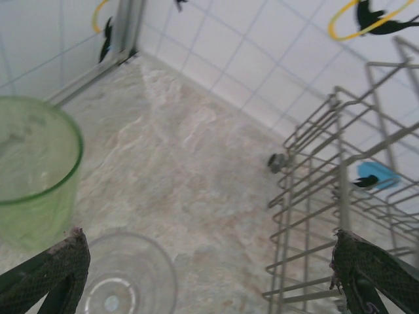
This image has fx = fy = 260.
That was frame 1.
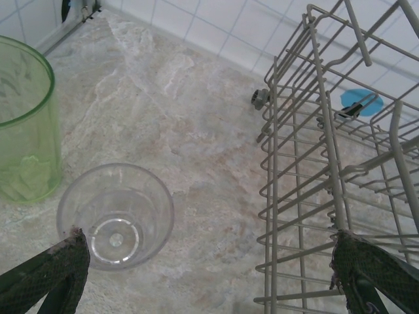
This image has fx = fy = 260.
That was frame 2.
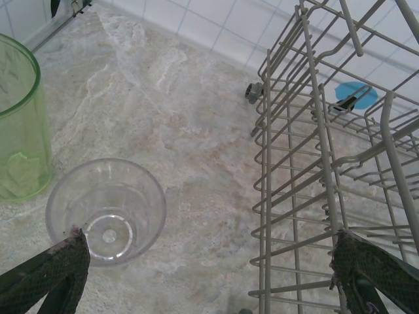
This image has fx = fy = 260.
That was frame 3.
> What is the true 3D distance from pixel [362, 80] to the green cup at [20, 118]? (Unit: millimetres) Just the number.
520
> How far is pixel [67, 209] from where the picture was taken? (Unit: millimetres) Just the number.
205
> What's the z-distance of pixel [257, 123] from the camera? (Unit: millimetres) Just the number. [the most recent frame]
405
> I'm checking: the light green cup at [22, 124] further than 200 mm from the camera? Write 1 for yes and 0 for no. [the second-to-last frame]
0
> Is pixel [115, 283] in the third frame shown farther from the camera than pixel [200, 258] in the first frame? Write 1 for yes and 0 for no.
0
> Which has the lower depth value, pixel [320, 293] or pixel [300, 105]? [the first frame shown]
pixel [320, 293]
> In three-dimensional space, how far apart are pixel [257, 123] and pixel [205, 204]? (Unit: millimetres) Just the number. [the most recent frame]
164
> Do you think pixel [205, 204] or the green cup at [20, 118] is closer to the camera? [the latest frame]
green cup at [20, 118]
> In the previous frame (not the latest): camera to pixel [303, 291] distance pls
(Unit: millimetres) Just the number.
300
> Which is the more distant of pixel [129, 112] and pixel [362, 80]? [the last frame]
pixel [362, 80]
